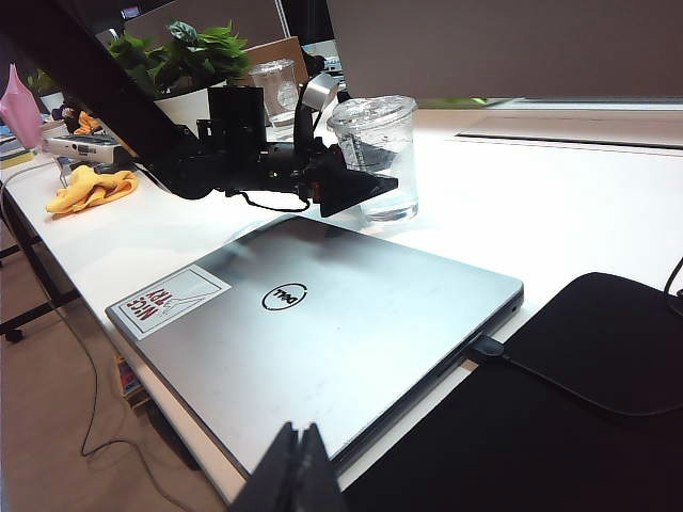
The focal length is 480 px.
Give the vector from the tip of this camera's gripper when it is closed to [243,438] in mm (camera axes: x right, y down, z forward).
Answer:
(-52, 72, 192)

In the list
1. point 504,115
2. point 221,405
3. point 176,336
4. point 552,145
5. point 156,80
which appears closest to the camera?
point 221,405

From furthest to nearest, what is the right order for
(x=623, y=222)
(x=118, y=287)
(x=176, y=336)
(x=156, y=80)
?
(x=156, y=80) → (x=118, y=287) → (x=623, y=222) → (x=176, y=336)

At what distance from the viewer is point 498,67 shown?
0.80 metres

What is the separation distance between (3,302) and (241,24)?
2222 millimetres

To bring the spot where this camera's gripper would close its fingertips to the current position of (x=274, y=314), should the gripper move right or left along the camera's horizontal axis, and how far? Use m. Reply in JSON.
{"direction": "left", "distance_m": 0.051}

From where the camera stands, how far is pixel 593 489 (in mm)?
225

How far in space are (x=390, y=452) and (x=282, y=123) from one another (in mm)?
856

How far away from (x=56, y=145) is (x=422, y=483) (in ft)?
4.03

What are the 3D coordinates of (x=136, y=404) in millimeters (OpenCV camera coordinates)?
(-668, 475, 1541)

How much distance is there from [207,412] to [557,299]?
0.25 m

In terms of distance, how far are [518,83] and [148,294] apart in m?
0.65

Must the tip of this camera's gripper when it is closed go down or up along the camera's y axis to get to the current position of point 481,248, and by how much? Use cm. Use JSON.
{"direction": "up", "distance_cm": 4.3}

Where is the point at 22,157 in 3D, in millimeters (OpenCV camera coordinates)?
(-1102, -330, 1653)

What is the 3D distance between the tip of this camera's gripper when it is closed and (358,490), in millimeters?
177

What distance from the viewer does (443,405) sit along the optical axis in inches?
11.33

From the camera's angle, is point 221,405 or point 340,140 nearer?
point 221,405

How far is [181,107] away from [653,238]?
33.11 inches

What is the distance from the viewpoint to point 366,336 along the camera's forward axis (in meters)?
0.34

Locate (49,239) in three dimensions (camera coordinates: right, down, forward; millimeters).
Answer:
(-491, -25, 804)

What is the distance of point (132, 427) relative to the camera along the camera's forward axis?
1496 mm

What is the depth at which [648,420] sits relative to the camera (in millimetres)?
248

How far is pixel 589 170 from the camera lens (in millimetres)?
542

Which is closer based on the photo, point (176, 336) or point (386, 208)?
point (176, 336)

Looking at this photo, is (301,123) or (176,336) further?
(301,123)

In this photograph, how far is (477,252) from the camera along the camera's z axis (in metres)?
0.45

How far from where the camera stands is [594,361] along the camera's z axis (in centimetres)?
29.2
